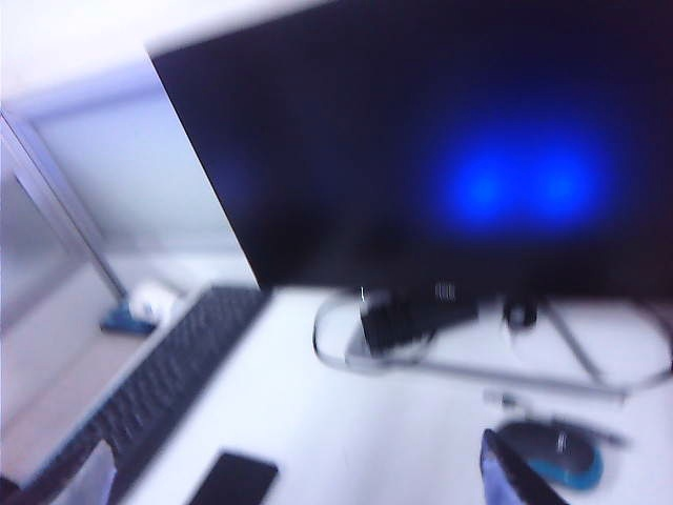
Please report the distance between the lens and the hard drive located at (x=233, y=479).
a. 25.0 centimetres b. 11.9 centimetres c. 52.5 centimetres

c

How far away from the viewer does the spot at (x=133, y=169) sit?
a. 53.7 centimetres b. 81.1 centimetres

b

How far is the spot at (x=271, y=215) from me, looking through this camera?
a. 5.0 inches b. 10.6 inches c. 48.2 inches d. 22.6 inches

d

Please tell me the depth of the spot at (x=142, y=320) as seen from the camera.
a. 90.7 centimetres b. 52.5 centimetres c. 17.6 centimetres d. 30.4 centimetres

a

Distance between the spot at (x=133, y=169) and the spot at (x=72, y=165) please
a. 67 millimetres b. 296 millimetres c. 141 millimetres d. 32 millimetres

c

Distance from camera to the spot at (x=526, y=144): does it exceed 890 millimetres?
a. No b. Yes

a

